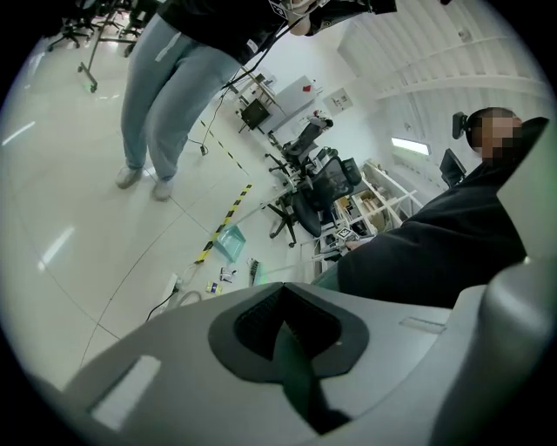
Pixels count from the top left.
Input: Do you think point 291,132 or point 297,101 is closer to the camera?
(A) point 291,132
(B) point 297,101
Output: B
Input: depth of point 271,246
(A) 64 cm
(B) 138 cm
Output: B
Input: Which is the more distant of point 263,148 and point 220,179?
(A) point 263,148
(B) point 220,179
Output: A
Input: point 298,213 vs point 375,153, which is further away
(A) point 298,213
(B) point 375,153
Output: B
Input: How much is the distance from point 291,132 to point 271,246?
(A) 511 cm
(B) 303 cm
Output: B
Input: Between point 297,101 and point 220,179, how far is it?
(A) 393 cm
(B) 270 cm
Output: B
